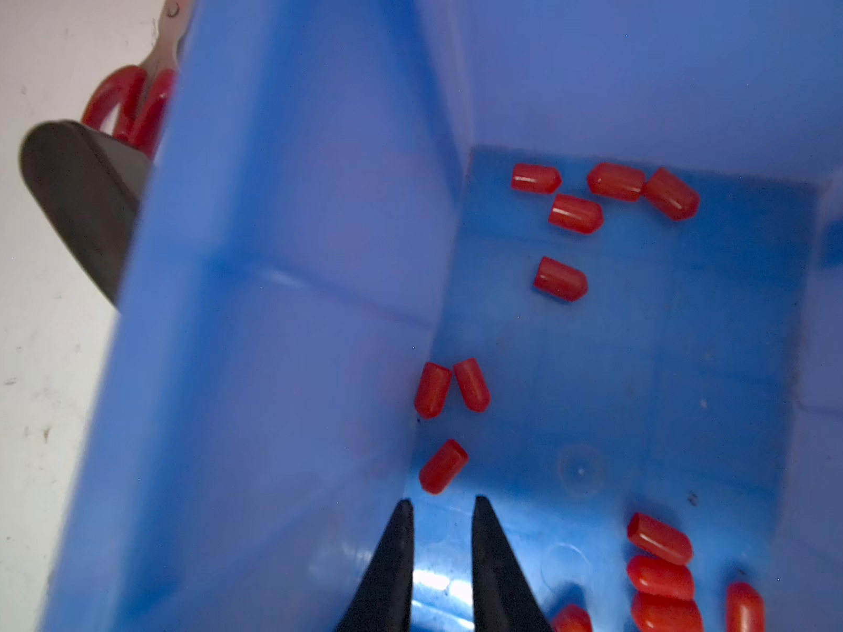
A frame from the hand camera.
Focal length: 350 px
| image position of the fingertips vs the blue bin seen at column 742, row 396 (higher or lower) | Lower |
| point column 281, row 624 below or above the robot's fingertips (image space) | Below |
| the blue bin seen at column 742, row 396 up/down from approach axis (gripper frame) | Up by 0.008 m |
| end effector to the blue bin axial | 0.037 m |
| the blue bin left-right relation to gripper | Right |
